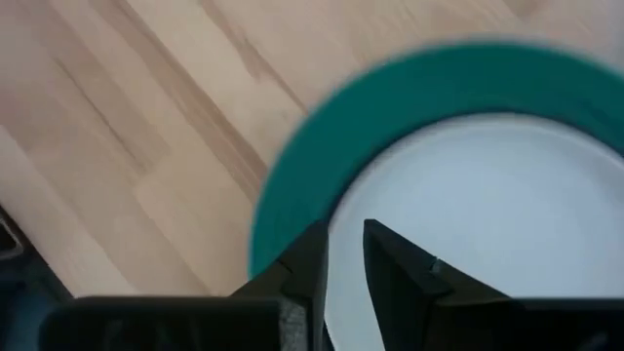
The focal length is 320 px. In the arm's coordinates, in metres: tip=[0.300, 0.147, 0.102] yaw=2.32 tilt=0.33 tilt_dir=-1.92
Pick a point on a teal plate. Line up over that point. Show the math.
Teal plate: at (312, 175)
Where the gripper would land: (353, 197)
Offset right in the image ~ -0.026 m
Offset up in the image ~ 0.013 m
Image right, in the arm's axes = (cos(yaw), sin(yaw)) = (cos(2.32), sin(2.32)) = (-0.681, 0.732)
Image up, in the arm's axes = (-sin(yaw), cos(yaw)) = (-0.732, -0.681)
Move = offset right * image right + offset up * image up = -0.026 * (-0.681, 0.732) + 0.013 * (-0.732, -0.681) = (0.008, -0.028) m
New position = tip + move = (0.300, 0.147) + (0.008, -0.028) = (0.308, 0.119) m
Length of the move = sqrt(0.008**2 + (-0.028)**2) = 0.029 m
Lined up to begin with (within 0.02 m)? 0.029 >= 0.02, so no
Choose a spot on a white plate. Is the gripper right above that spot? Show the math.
White plate: at (487, 214)
Where the gripper would land: (353, 197)
Offset right in the image ~ 0.083 m
Offset up in the image ~ -0.010 m
Image right, in the arm's axes = (cos(yaw), sin(yaw)) = (cos(2.32), sin(2.32)) = (-0.681, 0.732)
Image up, in the arm's axes = (-sin(yaw), cos(yaw)) = (-0.732, -0.681)
Move = offset right * image right + offset up * image up = 0.083 * (-0.681, 0.732) + (-0.010) * (-0.732, -0.681) = (-0.049, 0.068) m
New position = tip + move = (0.300, 0.147) + (-0.049, 0.068) = (0.251, 0.215) m
Length of the move = sqrt((-0.049)**2 + 0.068**2) = 0.084 m
Lined up (within 0.02 m)? 0.084 >= 0.02, so no
